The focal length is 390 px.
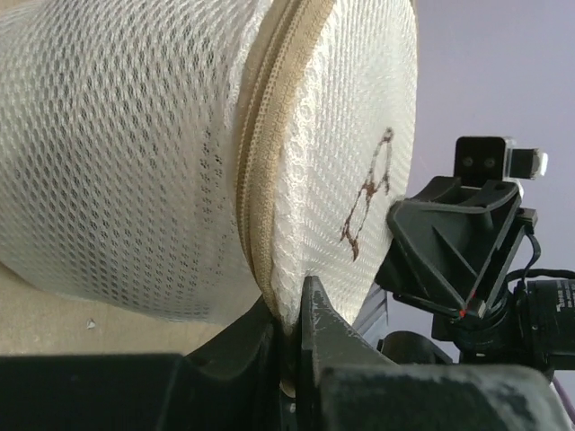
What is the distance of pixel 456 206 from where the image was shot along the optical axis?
22.0 cm

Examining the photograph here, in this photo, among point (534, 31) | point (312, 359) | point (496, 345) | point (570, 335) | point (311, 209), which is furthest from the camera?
point (534, 31)

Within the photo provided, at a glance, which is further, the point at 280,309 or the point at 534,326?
the point at 534,326

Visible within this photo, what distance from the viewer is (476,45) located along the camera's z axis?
23.52 inches

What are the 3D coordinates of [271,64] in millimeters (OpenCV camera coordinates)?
(-4, -37, 95)

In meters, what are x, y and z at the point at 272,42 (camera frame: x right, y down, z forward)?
(-0.003, -0.043, 0.096)

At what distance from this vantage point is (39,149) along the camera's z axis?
0.133 m

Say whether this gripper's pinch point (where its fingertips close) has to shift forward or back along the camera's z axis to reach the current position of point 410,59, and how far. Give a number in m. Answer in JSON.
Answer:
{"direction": "forward", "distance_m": 0.023}

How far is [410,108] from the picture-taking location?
0.186 meters

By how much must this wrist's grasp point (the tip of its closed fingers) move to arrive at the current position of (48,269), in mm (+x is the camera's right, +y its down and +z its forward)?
(-101, -4, 15)

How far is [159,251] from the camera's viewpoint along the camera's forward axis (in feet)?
0.430

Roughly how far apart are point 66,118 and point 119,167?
2.4 centimetres

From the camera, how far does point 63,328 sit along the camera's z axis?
8.53 inches

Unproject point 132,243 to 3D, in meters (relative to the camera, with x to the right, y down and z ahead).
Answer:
(-0.052, 0.010, 0.133)

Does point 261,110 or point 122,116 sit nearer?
point 261,110

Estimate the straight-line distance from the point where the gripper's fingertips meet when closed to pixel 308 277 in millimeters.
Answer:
26

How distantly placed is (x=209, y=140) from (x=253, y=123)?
0.058 ft

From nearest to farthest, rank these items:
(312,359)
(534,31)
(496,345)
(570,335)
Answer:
1. (312,359)
2. (570,335)
3. (496,345)
4. (534,31)

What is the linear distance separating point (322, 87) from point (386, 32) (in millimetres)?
56

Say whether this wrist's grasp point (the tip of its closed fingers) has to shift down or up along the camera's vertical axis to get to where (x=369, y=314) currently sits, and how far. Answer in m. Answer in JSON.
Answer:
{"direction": "down", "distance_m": 0.145}

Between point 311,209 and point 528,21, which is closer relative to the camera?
point 311,209

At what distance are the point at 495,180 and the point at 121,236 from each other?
27.2 cm

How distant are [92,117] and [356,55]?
0.084 m

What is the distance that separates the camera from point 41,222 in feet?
0.478

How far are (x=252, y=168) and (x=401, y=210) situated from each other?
4.69 inches

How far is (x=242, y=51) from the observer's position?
0.101m

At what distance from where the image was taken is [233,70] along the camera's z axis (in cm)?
10.1
